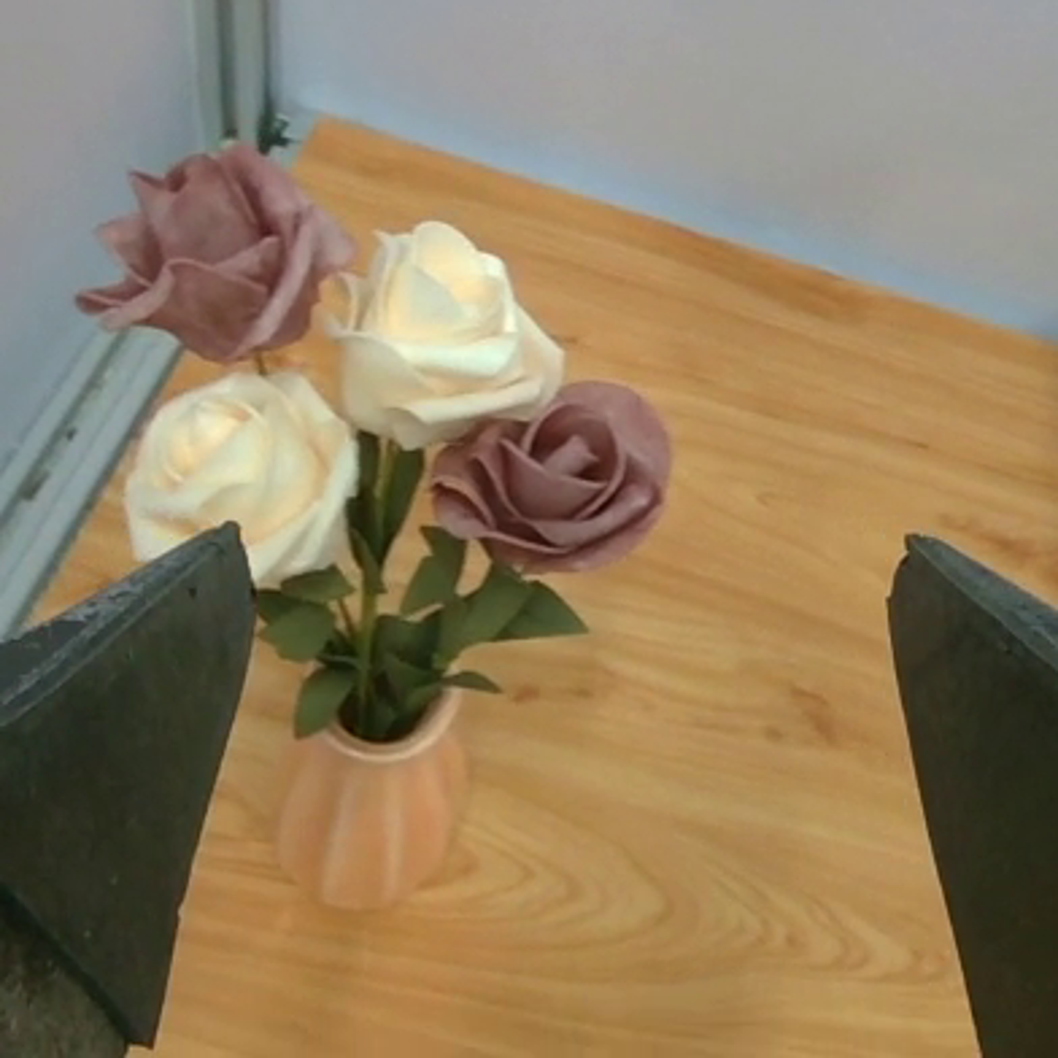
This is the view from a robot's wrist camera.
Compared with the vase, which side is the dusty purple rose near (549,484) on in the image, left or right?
Right.

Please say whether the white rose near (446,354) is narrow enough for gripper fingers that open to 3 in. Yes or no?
Yes.

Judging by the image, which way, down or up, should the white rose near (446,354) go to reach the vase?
Down.

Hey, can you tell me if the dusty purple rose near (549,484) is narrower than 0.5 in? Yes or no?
No.

